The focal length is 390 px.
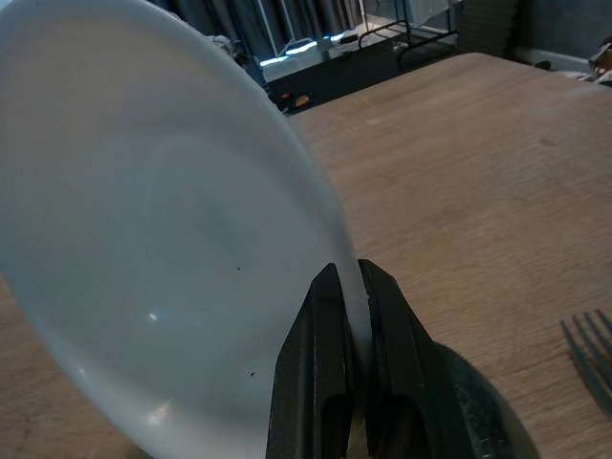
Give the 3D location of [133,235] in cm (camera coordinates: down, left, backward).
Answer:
(0.4, 6.3, -14.2)

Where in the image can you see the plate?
(163, 259)

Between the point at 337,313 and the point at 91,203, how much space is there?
0.102 m

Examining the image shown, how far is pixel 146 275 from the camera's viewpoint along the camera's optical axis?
14.9 centimetres

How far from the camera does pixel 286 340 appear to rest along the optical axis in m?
0.073

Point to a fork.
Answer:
(599, 382)

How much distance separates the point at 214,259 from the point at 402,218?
144 mm

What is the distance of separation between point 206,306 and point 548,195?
0.632ft

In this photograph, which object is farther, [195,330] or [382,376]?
[195,330]

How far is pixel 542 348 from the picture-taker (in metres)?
0.156

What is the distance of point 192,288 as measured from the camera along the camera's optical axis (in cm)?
14.4

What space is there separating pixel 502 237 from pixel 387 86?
26.6 cm

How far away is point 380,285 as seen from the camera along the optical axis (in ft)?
0.251

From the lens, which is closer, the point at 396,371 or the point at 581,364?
the point at 396,371

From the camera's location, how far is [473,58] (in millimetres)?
406

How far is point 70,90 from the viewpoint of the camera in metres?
0.104

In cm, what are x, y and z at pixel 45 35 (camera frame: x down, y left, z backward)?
(-4.2, 5.8, -8.7)

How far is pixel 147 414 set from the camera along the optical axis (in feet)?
0.467

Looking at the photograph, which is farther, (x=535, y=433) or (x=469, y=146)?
(x=469, y=146)
